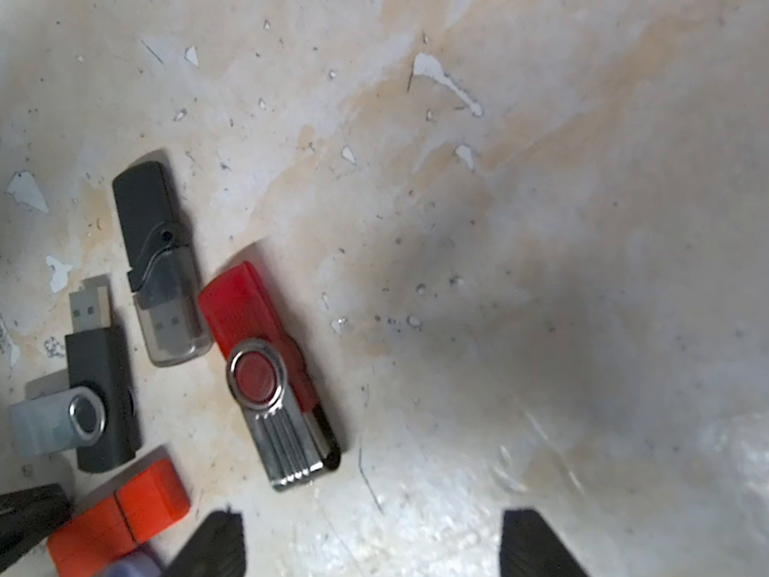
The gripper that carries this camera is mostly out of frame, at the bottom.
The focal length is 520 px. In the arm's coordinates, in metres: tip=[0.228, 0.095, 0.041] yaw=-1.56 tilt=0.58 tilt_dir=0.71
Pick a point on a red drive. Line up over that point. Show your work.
Red drive: at (272, 386)
Spot straight below the gripper: (425, 464)
Error right in the image ≈ -0.037 m
Error up in the image ≈ 0.016 m
Image right, in the arm's axes = (cos(yaw), sin(yaw)) = (cos(-1.56), sin(-1.56)) = (0.011, -1.000)
Image up, in the arm's axes = (-sin(yaw), cos(yaw)) = (1.000, 0.011)
Move = error right × image right + error up × image up = -0.037 × (0.011, -1.000) + 0.016 × (1.000, 0.011) = (0.016, 0.037) m
Target = tip + move = (0.228, 0.095) + (0.016, 0.037) = (0.244, 0.132) m
Distance to move = √(0.016² + 0.037²) = 0.040 m
Lined up before the move (within 0.02 m)? 0.040 ≥ 0.02, so no
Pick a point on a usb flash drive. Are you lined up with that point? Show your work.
Usb flash drive: at (85, 416)
Spot straight below the gripper: (425, 464)
Error right in the image ≈ -0.104 m
Error up in the image ≈ 0.000 m
Image right, in the arm's axes = (cos(yaw), sin(yaw)) = (cos(-1.56), sin(-1.56)) = (0.011, -1.000)
Image up, in the arm's axes = (-sin(yaw), cos(yaw)) = (1.000, 0.011)
Move = error right × image right + error up × image up = -0.104 × (0.011, -1.000) + 0.000 × (1.000, 0.011) = (-0.001, 0.104) m
Target = tip + move = (0.228, 0.095) + (-0.001, 0.104) = (0.227, 0.199) m
Distance to move = √((-0.001)² + 0.104²) = 0.104 m
Lined up (within 0.02 m)? 0.104 ≥ 0.02, so no
